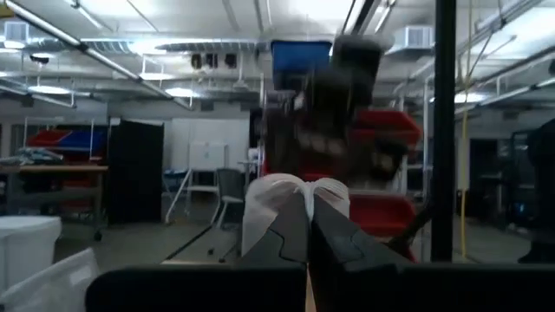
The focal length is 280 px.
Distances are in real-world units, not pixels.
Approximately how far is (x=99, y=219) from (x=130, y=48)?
2446mm

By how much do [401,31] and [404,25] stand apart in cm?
22.3

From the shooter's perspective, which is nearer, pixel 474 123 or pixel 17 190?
pixel 17 190

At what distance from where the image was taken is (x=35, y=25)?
261.7 centimetres

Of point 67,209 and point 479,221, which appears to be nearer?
point 67,209

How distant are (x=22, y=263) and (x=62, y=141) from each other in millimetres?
3028

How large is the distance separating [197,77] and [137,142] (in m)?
1.508

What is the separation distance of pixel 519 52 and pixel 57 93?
7.780 metres

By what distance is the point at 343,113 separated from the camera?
317mm

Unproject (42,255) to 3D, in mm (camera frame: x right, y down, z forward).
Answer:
(-1790, 733, 2103)

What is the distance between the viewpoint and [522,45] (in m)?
3.828

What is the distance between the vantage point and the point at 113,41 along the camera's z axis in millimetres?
3944

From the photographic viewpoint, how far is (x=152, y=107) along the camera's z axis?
5.391 metres

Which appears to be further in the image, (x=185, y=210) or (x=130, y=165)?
(x=185, y=210)

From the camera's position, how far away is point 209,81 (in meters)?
5.085

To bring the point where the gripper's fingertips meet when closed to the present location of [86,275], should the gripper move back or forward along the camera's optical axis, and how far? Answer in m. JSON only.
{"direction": "forward", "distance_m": 0.373}

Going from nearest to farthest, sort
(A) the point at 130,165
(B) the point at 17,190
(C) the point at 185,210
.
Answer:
1. (B) the point at 17,190
2. (A) the point at 130,165
3. (C) the point at 185,210

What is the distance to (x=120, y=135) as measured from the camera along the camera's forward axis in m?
4.239

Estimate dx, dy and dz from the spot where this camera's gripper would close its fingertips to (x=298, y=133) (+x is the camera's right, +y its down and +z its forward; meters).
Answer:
(0.012, -0.047, 0.214)

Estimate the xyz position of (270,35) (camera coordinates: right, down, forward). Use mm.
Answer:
(-121, -1808, 4096)

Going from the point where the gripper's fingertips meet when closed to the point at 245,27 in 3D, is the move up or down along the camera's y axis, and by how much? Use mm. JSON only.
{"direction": "up", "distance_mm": 1882}

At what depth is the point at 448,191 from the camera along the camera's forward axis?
0.634 m

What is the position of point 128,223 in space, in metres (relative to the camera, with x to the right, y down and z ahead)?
(-2.299, 0.988, 4.260)

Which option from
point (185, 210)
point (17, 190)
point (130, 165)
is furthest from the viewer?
point (185, 210)

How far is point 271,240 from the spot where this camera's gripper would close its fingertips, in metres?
0.044

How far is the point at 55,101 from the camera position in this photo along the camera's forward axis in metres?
5.225

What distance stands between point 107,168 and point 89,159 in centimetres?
81.3
